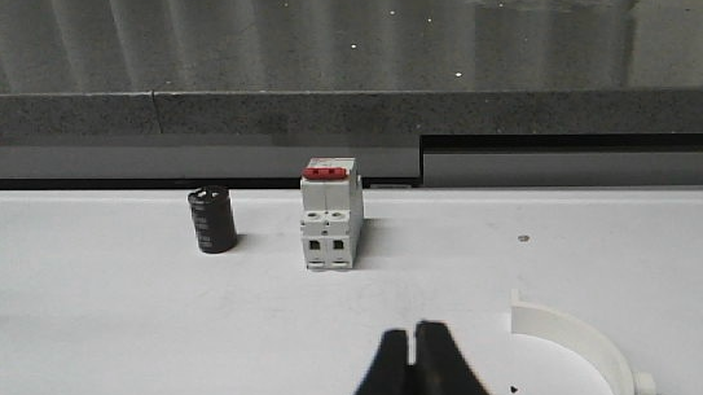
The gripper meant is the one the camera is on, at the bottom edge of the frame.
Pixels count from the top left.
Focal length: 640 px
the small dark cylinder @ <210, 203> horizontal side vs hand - left
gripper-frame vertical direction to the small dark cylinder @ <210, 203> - down
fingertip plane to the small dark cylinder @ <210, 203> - 35.2 centimeters
